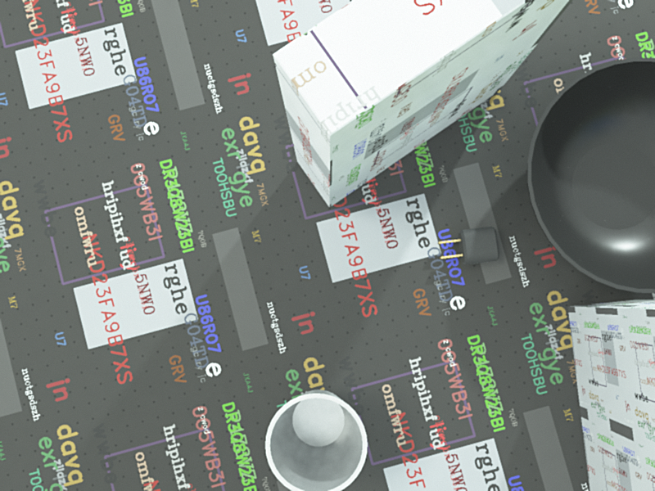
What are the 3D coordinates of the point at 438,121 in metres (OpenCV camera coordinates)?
(0.086, -0.096, 0.560)

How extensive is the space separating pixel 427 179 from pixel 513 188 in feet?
0.245

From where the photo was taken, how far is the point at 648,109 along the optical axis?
2.000 feet

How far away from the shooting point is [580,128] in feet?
2.023

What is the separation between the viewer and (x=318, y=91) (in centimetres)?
35.1

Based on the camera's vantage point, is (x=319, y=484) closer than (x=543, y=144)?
Yes

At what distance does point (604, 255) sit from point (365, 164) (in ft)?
0.754

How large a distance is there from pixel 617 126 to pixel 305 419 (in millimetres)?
365

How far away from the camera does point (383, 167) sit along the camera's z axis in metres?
0.606

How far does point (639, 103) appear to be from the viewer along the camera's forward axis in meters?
0.608

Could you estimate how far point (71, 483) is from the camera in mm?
608

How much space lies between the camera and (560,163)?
2.030 feet

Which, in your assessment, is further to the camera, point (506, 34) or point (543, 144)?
point (543, 144)

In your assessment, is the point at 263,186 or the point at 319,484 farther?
the point at 263,186

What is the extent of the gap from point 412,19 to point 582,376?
1.211 ft

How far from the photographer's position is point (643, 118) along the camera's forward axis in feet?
2.018

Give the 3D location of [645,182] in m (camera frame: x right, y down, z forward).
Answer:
(0.273, -0.055, 0.622)

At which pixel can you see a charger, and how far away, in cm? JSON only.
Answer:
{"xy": [476, 245], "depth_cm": 60.1}
